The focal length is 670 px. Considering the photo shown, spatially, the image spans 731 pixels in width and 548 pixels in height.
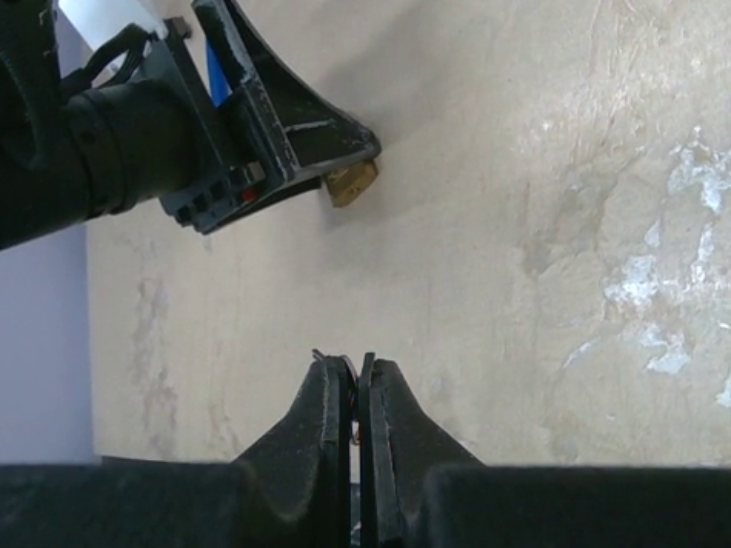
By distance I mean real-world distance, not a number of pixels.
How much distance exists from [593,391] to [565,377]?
0.55 inches

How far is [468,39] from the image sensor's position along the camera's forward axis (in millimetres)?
324

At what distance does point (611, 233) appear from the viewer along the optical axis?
266mm

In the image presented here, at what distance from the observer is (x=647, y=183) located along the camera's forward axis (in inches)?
9.99

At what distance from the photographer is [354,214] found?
396mm

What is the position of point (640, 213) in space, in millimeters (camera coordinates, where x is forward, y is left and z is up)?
(255, -106, 23)

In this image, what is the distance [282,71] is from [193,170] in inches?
2.65

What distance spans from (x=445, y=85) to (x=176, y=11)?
379 millimetres

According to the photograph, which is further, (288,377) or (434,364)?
(288,377)

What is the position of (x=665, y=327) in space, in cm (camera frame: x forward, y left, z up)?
(24.9, -11.2, -2.0)

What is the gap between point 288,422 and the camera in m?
0.10

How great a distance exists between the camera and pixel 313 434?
96 mm

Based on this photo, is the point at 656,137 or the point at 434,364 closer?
the point at 656,137

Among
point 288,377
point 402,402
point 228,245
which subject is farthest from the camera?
point 228,245

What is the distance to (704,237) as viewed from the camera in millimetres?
237

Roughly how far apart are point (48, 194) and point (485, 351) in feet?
0.67

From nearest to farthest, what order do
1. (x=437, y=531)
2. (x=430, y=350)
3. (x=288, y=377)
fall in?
(x=437, y=531) → (x=430, y=350) → (x=288, y=377)

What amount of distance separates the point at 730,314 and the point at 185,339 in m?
0.45

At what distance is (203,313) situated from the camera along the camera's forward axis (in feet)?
1.82

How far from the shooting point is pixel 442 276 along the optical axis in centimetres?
33.9

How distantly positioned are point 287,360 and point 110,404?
1.230ft

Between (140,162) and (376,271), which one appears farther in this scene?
(376,271)

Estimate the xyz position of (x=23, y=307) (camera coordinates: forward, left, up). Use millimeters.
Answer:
(794, 406, -39)
